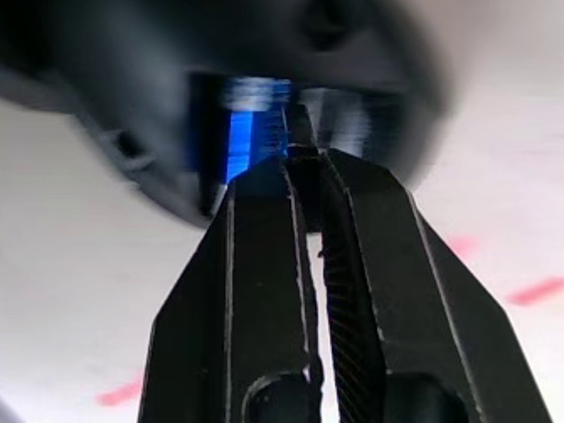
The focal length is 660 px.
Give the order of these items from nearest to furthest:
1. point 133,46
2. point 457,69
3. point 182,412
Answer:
point 182,412 → point 133,46 → point 457,69

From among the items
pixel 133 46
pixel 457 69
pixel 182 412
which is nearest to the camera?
pixel 182 412

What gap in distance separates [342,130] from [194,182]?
29 mm

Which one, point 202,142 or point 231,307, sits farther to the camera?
point 202,142

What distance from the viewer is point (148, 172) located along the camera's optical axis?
0.125 metres

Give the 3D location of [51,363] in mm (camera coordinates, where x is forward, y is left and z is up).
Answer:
(191, 65, -43)

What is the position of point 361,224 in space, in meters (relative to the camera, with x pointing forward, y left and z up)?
(0.075, -0.009, -0.001)

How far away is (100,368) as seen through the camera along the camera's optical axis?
18.9 centimetres

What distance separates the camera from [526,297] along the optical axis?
15.7 cm

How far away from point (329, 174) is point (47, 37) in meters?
0.058

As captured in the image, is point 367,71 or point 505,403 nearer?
point 505,403

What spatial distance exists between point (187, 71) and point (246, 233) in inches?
1.64

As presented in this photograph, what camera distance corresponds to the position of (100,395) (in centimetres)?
19.5

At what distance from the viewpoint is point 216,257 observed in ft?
0.241

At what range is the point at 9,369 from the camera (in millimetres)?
192

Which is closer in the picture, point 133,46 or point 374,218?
point 374,218

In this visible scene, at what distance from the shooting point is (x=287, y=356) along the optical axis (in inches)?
2.47

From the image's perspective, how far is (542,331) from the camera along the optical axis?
0.528 ft

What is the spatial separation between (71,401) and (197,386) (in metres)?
0.150

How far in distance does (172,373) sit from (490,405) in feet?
0.093

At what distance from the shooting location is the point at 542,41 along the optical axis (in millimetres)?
129

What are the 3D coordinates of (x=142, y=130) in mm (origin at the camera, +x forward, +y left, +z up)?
(117, 25, 14)

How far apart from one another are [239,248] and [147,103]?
0.161ft
